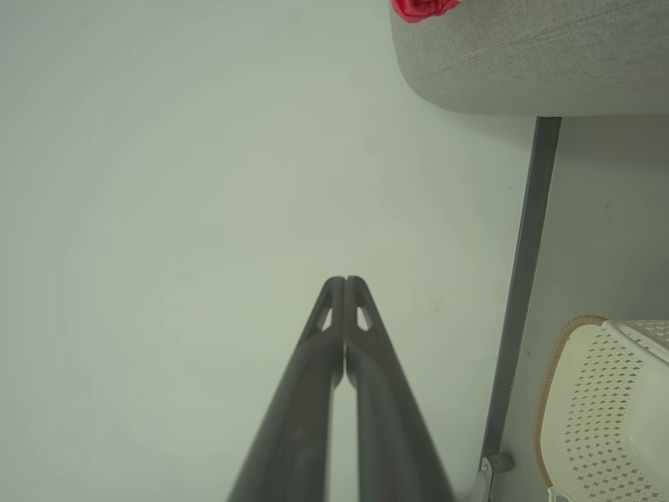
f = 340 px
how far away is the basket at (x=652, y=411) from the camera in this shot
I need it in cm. 42.8 centimeters
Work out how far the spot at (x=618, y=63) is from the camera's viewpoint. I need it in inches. 6.6 inches
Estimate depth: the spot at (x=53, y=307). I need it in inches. 23.5 inches
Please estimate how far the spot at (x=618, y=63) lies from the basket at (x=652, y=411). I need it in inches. 20.4 inches
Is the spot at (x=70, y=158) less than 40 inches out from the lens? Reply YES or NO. YES
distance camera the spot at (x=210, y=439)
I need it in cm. 74.4 centimeters
